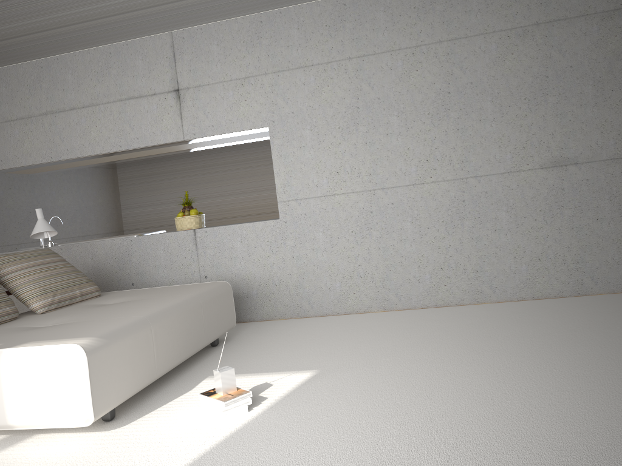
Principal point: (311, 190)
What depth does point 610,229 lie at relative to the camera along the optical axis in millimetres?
4785

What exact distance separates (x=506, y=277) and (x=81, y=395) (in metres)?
3.72

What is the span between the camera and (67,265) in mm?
4769

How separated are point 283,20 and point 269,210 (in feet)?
15.7

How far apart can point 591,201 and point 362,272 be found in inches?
85.7

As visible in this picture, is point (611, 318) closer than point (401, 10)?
Yes

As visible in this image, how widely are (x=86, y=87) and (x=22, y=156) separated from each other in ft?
3.67

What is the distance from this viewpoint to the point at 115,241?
587cm

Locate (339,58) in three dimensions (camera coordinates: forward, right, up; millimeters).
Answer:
(5331, 286, 1307)

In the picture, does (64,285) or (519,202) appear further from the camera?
(519,202)

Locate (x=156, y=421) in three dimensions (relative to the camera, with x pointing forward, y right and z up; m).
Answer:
(3.01, -0.87, -1.30)

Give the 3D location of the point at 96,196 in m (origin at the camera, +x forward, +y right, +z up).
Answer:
(9.70, -3.87, -0.12)

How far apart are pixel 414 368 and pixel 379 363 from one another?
0.91 ft

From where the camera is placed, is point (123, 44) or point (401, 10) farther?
point (123, 44)

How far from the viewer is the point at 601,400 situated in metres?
2.56

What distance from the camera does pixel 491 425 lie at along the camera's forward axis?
2445 mm

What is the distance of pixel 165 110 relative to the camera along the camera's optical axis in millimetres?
5745

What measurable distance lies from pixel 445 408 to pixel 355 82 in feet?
11.1

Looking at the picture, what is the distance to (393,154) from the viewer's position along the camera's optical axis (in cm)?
521

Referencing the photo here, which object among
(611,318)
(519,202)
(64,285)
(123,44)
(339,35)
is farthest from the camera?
(123,44)

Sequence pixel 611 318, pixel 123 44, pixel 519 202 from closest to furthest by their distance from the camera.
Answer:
pixel 611 318, pixel 519 202, pixel 123 44

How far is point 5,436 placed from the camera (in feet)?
10.1

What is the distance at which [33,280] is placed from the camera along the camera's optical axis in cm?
432
